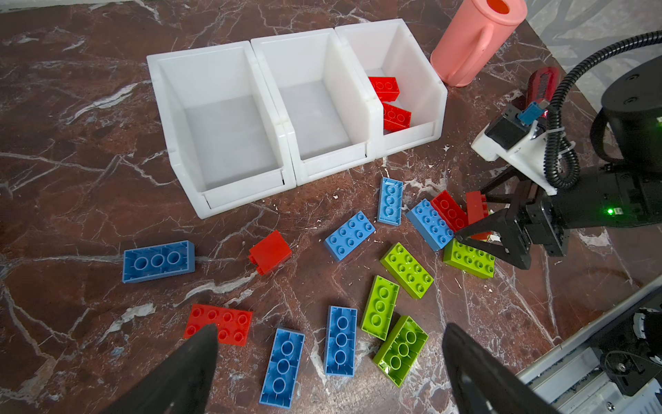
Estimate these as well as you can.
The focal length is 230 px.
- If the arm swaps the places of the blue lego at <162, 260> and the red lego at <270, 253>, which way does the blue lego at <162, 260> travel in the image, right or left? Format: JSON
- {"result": "right"}
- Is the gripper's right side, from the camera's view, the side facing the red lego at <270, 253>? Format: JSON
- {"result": "no"}
